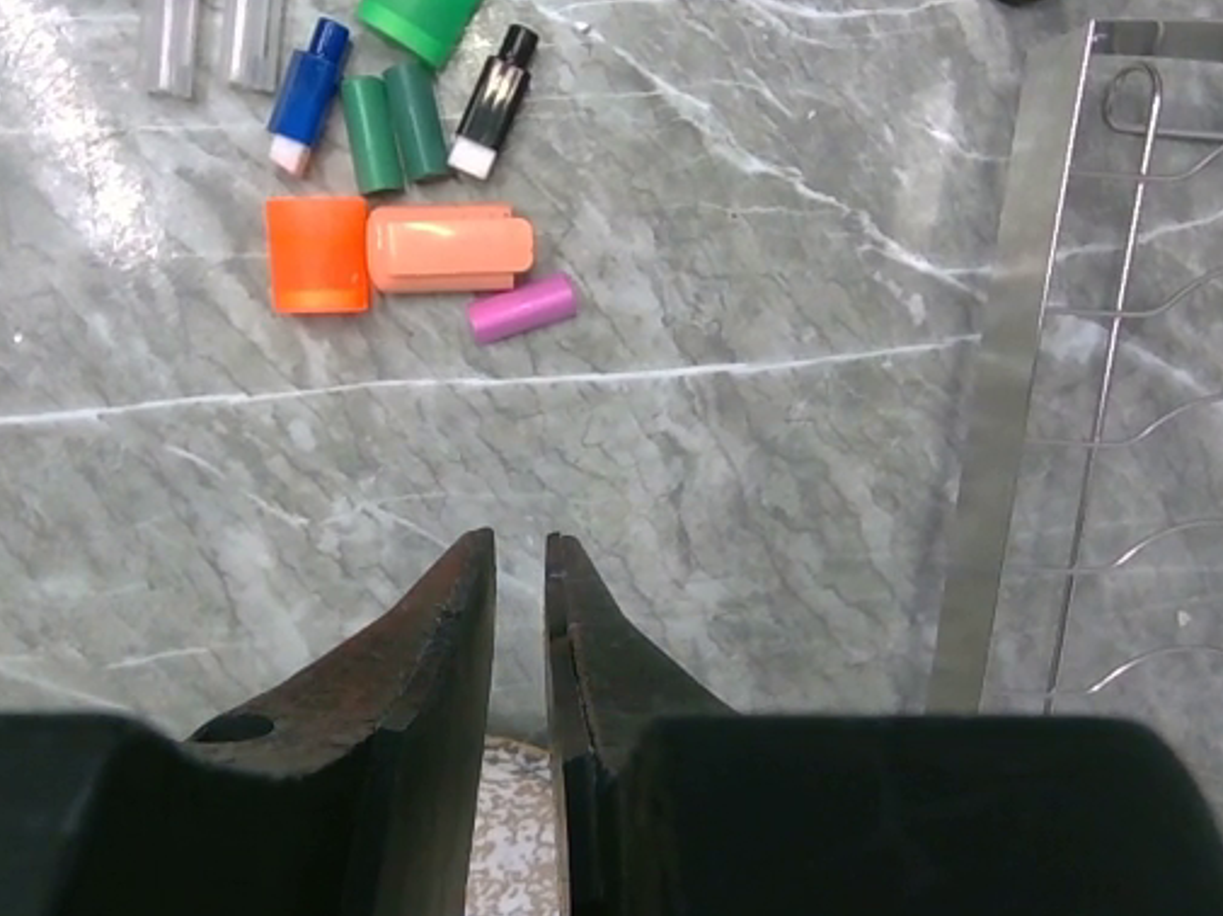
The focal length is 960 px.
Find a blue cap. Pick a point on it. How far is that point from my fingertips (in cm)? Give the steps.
Where the fingertips would meet: at (516, 557), depth ≈ 14.9 cm
Blue cap: at (316, 69), depth ≈ 25.0 cm
Forward = object depth − fingertip depth = 25.0 − 14.9 = 10.1 cm
Right of the fingertips ≈ -5.7 cm
Down from the fingertips ≈ -11.6 cm
Total distance = √(forward² + right² + down²) = √(10.1² + (-5.7)² + (-11.6)²) = 16.4 cm
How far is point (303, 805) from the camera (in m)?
0.046
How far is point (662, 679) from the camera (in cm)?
8.9
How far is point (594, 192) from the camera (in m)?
0.273
